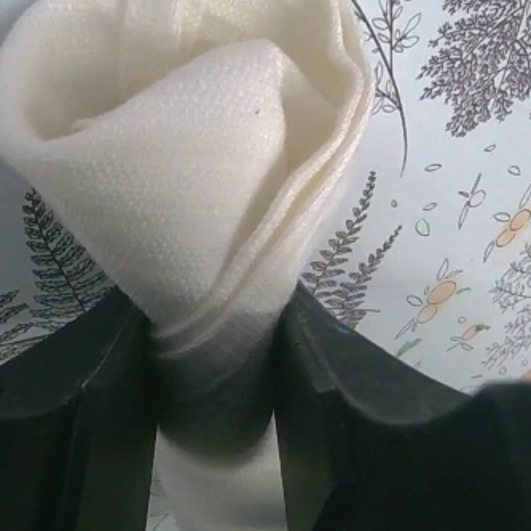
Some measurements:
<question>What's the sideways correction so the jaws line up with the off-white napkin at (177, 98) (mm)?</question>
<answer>Looks like 5 millimeters to the left.</answer>
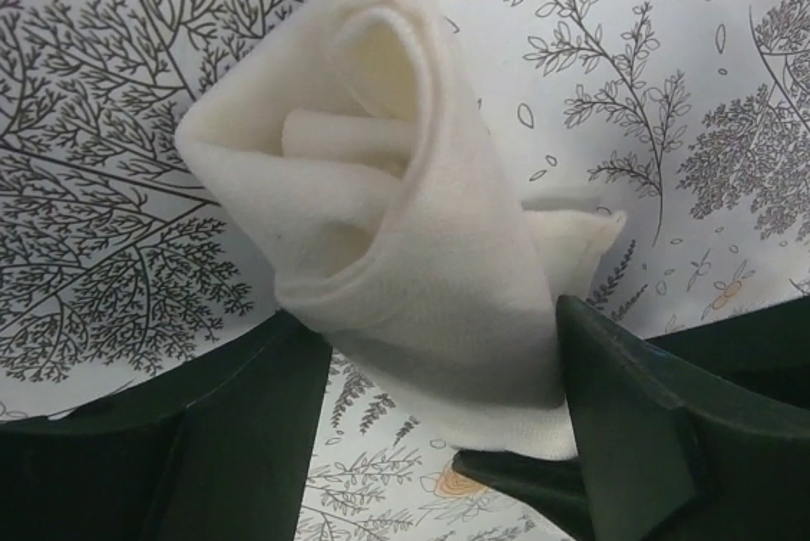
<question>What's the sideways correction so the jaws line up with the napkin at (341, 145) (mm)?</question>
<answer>Looks like 19 millimeters to the left.</answer>
